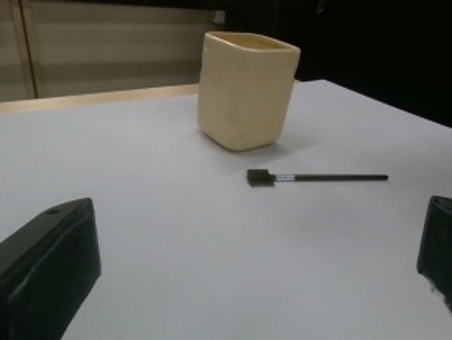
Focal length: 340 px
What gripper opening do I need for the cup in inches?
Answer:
around 3.8 in
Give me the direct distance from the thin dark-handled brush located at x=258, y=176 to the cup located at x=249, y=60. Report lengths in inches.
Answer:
around 4.3 in
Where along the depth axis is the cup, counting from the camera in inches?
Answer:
around 12.5 in
